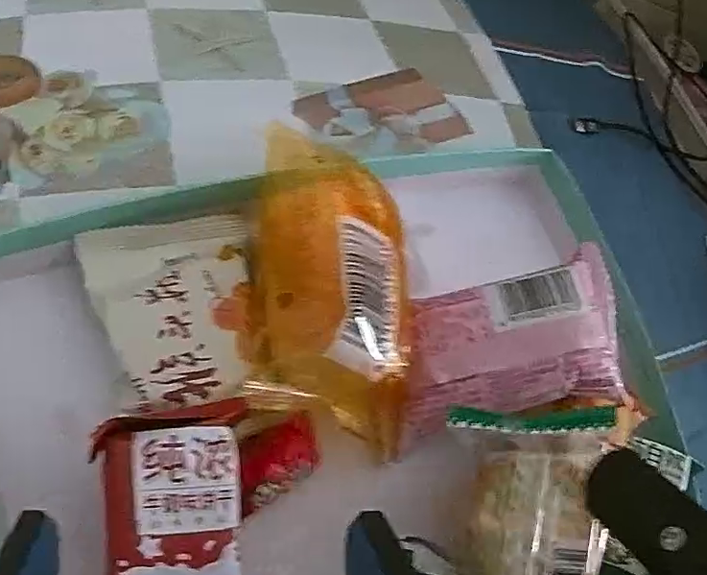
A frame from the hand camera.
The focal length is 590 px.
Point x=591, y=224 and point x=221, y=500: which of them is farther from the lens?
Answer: point x=591, y=224
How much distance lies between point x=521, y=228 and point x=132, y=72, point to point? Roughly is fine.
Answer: 8 inches
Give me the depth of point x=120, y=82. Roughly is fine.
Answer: 10 inches
